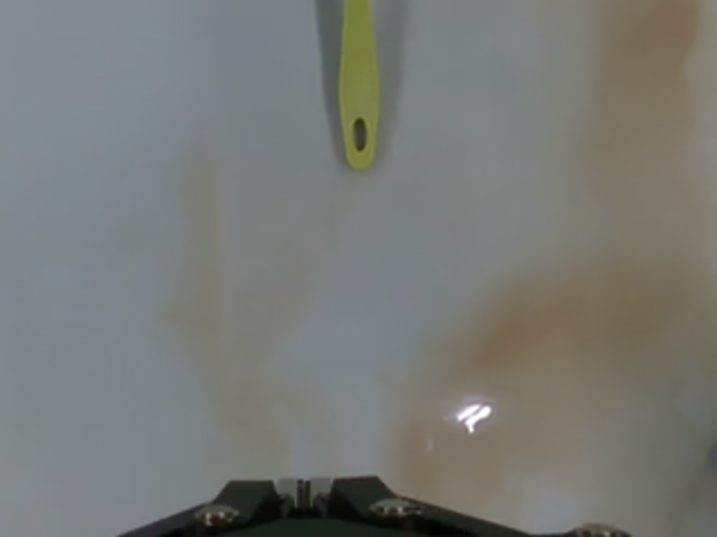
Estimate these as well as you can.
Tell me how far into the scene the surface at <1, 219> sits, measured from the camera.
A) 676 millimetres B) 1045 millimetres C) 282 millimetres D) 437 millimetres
D) 437 millimetres

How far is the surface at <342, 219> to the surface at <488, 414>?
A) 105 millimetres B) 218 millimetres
A) 105 millimetres

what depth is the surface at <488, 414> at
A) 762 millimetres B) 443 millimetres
B) 443 millimetres

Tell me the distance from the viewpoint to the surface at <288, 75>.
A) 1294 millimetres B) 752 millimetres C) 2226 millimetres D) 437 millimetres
D) 437 millimetres

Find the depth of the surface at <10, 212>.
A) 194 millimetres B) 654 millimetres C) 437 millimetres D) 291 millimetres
C) 437 millimetres

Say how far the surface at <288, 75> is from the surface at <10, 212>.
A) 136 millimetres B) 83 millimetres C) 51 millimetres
A) 136 millimetres

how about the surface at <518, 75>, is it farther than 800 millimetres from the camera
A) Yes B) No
B) No

